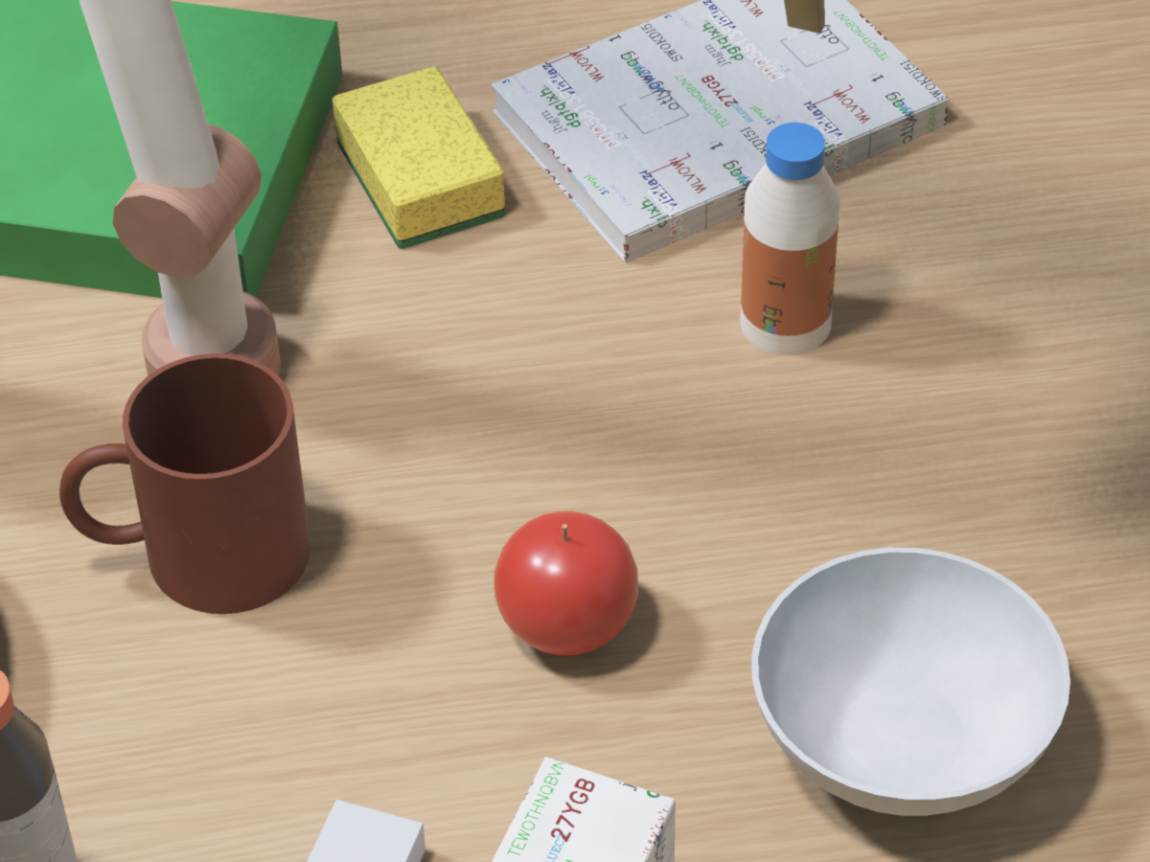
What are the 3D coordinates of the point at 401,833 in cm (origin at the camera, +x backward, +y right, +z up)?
(-133.4, -8.0, -18.6)

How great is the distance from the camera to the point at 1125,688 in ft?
4.63

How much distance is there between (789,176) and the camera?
1.48m

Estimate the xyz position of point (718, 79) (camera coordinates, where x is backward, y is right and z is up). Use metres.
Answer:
(-1.687, 0.083, 0.205)

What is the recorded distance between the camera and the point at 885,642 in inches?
55.82

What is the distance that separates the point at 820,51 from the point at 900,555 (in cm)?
41.2

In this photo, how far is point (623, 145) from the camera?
5.412 ft

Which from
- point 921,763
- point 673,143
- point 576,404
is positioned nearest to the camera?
point 921,763

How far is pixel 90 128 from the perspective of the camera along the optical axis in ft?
5.35

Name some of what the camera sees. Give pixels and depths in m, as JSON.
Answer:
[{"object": "bottle", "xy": [790, 244], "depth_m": 1.505}, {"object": "sponge", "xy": [419, 157], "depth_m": 1.623}]

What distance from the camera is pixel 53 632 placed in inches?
56.88

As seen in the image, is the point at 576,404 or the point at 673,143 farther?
the point at 673,143

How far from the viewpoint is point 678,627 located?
1.44 metres

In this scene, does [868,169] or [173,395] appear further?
[868,169]

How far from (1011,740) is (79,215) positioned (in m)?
0.59

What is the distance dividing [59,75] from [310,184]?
0.16 metres

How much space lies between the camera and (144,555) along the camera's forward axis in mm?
1478

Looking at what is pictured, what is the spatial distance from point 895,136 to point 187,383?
18.36 inches
